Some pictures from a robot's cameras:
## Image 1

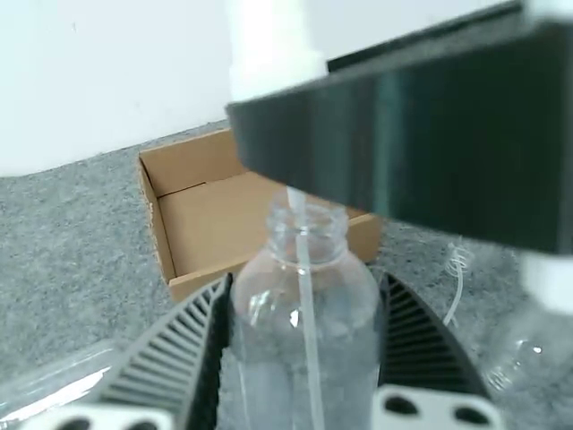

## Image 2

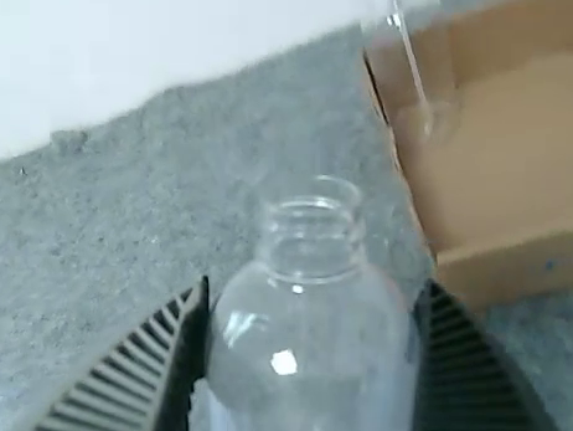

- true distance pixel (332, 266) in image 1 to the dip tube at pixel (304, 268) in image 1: 8 mm
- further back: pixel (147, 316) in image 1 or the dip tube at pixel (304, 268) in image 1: pixel (147, 316) in image 1
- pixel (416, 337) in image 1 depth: 94 mm
